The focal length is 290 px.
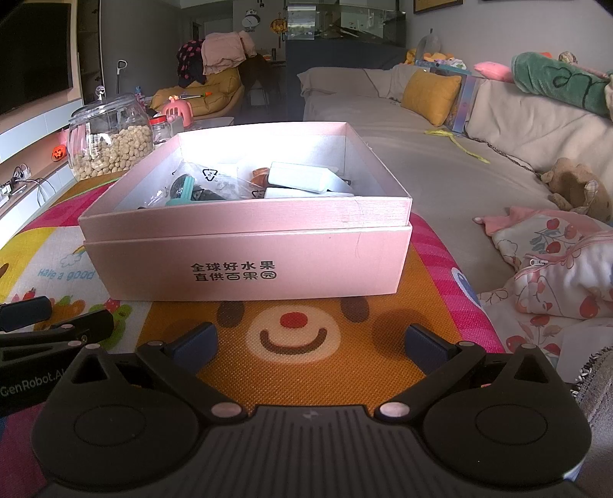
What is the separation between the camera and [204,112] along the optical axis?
69.10 inches

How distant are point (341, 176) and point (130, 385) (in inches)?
12.10

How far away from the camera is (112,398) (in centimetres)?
5.0

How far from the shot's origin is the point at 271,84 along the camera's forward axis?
3335 millimetres

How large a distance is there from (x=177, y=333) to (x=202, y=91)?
95.63 inches

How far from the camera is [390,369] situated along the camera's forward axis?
0.451 ft

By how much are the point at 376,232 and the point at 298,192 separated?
8.2 centimetres

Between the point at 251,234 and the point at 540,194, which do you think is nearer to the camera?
the point at 251,234

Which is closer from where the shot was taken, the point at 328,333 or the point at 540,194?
the point at 328,333

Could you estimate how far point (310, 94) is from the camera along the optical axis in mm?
1795

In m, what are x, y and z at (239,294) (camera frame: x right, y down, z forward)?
(-0.043, 0.021, 0.169)

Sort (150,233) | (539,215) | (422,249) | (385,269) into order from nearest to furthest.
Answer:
(150,233) → (385,269) → (422,249) → (539,215)

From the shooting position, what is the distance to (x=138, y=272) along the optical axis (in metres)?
0.154

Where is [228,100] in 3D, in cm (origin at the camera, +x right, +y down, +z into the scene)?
(-59.9, -116.2, 180.3)

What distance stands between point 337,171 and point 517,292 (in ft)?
0.787

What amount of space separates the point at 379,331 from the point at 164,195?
221mm

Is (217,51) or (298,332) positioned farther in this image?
(217,51)

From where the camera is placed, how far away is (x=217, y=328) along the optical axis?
6.23 inches

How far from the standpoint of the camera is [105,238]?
0.139 m

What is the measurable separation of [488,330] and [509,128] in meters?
0.970

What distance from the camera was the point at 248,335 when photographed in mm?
155

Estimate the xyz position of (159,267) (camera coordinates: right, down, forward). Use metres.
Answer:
(-0.090, 0.005, 0.153)

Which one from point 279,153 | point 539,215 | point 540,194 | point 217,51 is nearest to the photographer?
point 279,153
